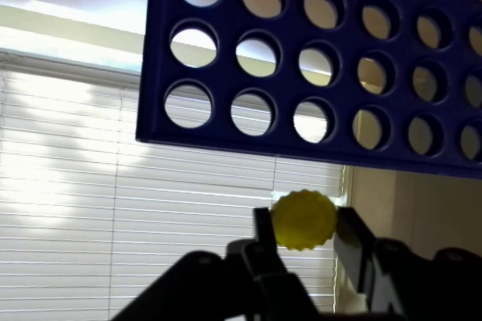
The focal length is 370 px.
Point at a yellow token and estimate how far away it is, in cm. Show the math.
Location: (304, 211)
Opposite edges: (300, 191), (309, 248)
Span in pixels = √((309 − 300)² + (248 − 191)²) = 58 px
Actual span ≈ 2.5 cm
Depth = focal length × actual span / span in pixels = 370 × 2.5 / 58 = 15.9 cm
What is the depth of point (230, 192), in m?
0.793
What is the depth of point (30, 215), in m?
0.667
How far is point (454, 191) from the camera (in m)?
0.979
